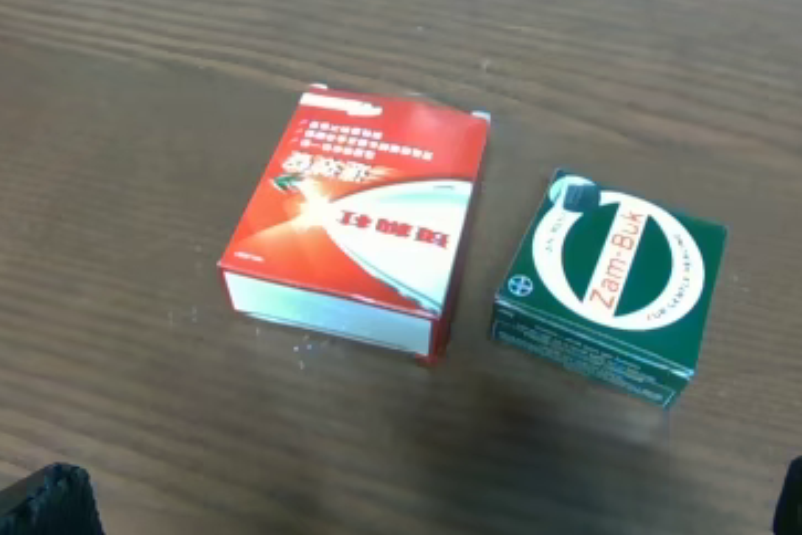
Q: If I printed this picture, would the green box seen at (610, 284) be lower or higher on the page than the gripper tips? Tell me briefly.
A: The green box seen at (610, 284) is higher in the picture.
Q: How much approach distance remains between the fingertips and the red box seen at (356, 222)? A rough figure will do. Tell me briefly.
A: Approximately 14 cm.
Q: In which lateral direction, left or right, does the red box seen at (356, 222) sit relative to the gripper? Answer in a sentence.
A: I'd say left.
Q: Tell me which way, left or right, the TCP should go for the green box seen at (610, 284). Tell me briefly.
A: Right, judging by the image.
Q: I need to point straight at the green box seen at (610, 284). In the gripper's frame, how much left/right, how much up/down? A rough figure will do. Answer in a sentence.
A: The gripper should go 6 cm to the right and 4 cm down.
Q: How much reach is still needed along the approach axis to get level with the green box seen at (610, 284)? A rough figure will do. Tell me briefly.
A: 13 cm along the approach axis.
